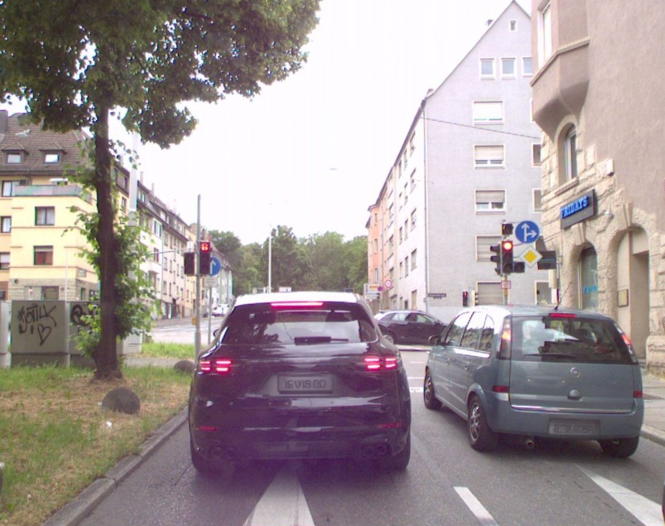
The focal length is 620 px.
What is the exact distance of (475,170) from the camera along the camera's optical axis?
3732cm

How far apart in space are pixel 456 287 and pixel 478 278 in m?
1.34

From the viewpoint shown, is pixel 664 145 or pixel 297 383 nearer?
pixel 297 383

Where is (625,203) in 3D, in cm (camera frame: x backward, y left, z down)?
(-1377, -626, -124)

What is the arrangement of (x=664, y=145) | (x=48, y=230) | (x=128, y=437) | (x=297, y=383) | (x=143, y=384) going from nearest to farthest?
(x=297, y=383) → (x=128, y=437) → (x=143, y=384) → (x=664, y=145) → (x=48, y=230)

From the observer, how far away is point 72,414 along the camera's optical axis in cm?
711

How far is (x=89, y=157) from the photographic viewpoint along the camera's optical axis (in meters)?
9.51

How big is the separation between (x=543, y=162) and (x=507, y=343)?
43.6ft

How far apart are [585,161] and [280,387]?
13171mm

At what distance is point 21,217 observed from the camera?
46259mm

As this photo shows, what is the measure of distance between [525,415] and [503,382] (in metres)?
0.38

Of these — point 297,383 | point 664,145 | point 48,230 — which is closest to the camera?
point 297,383

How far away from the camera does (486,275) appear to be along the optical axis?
36.5 metres

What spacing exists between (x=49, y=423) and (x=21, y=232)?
147ft

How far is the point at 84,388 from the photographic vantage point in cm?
922

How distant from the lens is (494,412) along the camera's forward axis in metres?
6.32

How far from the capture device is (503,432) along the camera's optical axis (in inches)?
253

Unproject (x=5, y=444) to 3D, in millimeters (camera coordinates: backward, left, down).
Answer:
(-5584, 3106, 1700)

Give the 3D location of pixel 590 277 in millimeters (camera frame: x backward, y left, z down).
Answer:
(-16533, -6712, 419)

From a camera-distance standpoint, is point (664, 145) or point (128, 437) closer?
point (128, 437)

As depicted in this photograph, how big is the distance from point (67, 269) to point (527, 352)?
149ft

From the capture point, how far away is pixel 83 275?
151 ft

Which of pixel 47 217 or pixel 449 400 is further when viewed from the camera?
pixel 47 217
